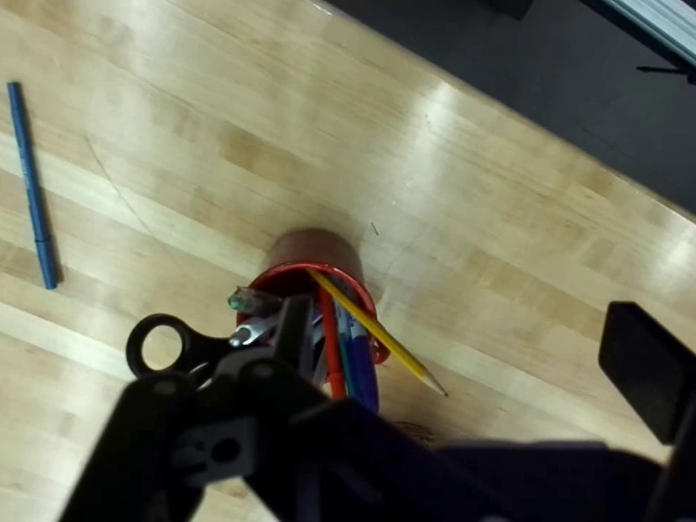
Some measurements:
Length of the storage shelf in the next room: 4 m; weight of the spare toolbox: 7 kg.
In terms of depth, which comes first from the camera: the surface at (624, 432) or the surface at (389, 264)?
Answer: The surface at (389, 264)
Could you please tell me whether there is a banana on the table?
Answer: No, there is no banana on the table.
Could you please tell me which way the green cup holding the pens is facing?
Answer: The cup is red, not green; its opening faces up.
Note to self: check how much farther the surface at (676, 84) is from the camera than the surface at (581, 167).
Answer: 89.4 cm
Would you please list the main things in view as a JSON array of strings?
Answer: ["wooden table", "cup", "pencil", "pens", "scissors", "gripper"]
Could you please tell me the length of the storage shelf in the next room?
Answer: 4 m
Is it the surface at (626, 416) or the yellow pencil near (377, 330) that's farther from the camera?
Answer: The surface at (626, 416)
